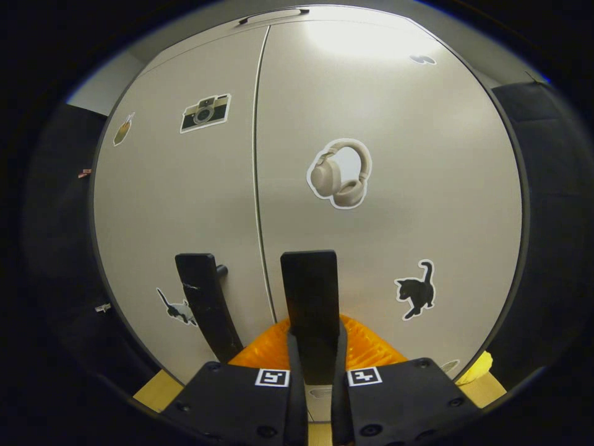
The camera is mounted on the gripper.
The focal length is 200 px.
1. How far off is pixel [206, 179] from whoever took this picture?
14.0cm
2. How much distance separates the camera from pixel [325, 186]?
13.0cm
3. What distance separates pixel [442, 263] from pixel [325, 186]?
11.5cm
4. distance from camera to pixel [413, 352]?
13.5cm
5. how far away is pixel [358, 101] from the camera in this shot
12.1cm
